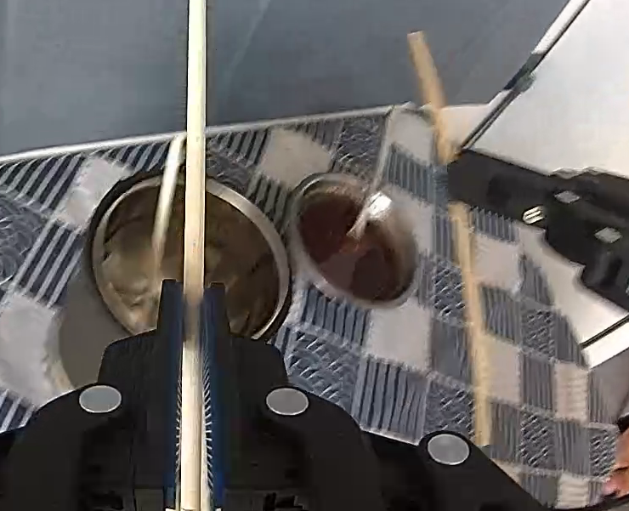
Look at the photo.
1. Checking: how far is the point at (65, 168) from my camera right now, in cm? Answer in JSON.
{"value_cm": 40.7}
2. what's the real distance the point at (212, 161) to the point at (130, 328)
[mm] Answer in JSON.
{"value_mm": 307}
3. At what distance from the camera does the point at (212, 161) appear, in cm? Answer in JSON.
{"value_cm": 49.4}
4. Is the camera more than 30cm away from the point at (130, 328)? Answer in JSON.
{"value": false}
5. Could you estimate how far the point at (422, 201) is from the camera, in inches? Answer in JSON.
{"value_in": 25.1}
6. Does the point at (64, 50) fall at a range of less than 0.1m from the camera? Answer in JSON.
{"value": false}
